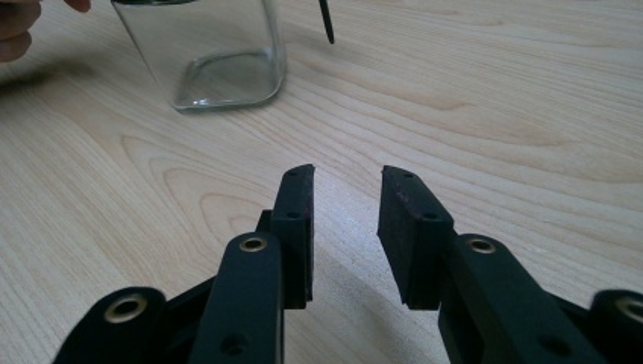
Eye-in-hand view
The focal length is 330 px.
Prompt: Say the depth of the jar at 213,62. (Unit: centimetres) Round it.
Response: 18 centimetres.

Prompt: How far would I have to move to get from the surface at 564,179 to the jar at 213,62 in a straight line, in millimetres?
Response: 183 millimetres.

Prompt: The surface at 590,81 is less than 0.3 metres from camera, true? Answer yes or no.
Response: Yes.

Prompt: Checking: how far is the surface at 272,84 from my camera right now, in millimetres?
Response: 197 millimetres.

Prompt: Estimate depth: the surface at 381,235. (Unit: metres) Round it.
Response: 0.11 metres.

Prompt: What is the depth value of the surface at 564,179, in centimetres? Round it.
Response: 15 centimetres.

